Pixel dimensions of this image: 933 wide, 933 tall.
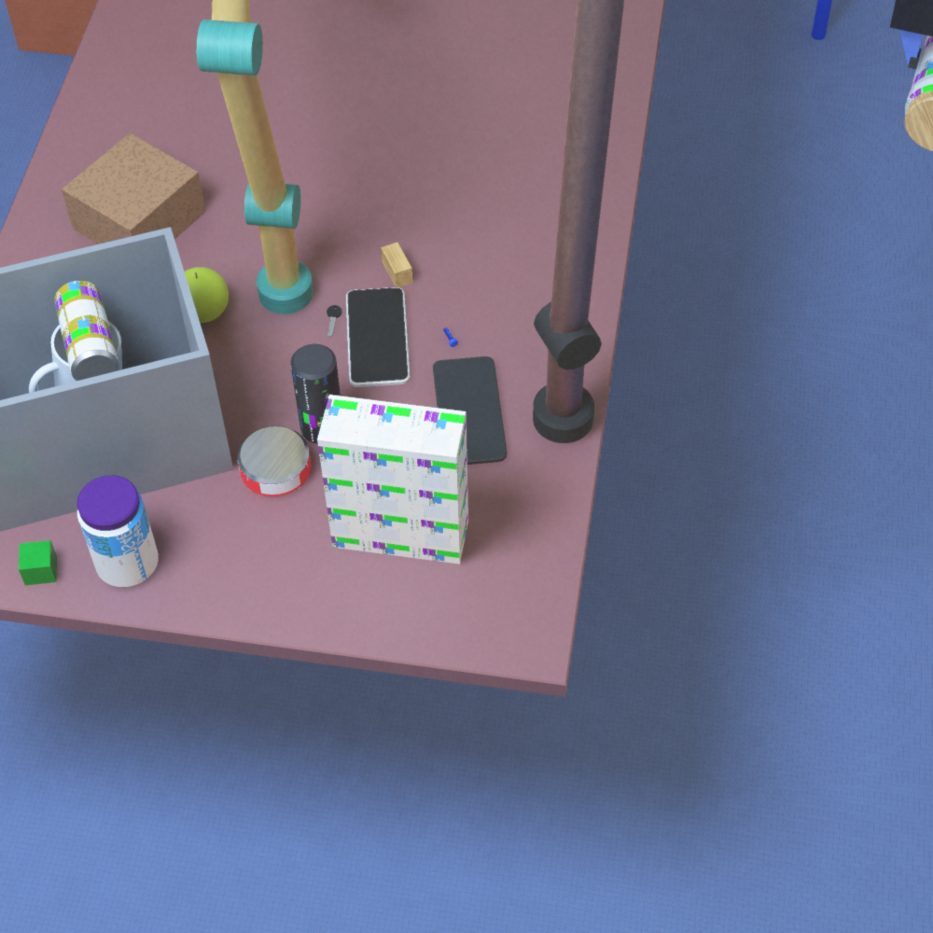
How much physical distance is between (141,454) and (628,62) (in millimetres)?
958

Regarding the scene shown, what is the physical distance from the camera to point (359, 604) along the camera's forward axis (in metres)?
2.015

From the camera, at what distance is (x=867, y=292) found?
3.129m

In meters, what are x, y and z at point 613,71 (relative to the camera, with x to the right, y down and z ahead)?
(0.141, -0.378, 1.695)

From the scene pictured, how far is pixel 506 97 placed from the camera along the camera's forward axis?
2.490 m

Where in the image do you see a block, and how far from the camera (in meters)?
(396, 265), 2.272 meters

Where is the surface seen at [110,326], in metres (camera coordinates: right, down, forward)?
(-0.416, -0.164, 2.073)

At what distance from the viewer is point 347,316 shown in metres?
2.252

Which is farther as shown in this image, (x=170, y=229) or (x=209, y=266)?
(x=209, y=266)

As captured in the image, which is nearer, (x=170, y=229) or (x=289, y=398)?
(x=170, y=229)

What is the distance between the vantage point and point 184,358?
1943 mm

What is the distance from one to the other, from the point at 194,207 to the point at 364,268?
24.4 cm

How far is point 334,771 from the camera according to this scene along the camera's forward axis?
260.9 centimetres

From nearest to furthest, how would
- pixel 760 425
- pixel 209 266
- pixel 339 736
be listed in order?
pixel 209 266 < pixel 339 736 < pixel 760 425

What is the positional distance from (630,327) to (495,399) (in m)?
0.967

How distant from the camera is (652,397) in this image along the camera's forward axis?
3.000m

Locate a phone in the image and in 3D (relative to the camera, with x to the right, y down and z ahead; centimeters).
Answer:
[377,337], at (-11.2, -16.3, 223.1)

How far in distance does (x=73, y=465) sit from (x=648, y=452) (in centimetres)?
118.1

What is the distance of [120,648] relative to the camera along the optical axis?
2.733 m
